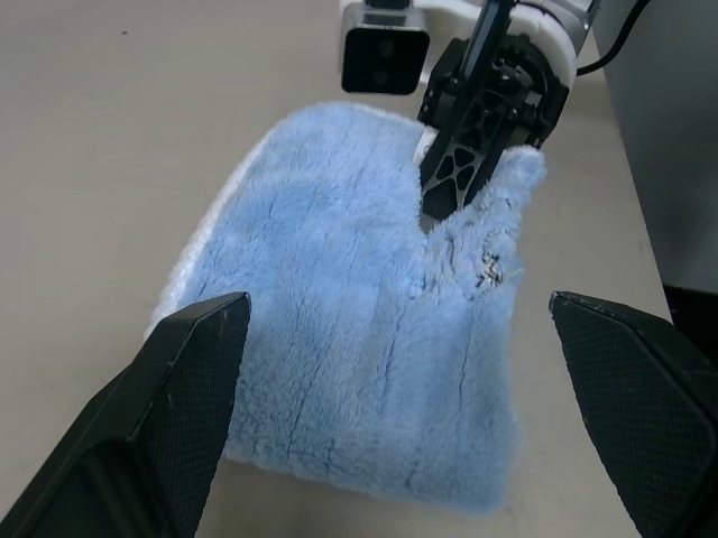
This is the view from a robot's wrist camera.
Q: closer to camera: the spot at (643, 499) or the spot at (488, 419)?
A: the spot at (643, 499)
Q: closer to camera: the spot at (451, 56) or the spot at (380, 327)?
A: the spot at (380, 327)
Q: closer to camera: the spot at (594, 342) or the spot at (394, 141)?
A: the spot at (594, 342)
